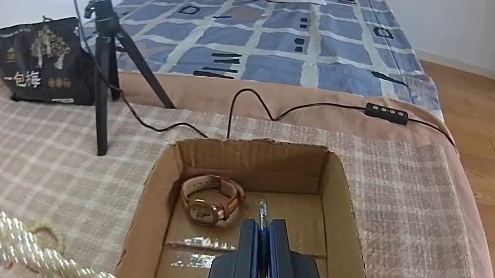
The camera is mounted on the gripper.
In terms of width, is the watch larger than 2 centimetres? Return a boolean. true
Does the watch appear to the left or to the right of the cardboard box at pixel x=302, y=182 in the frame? left
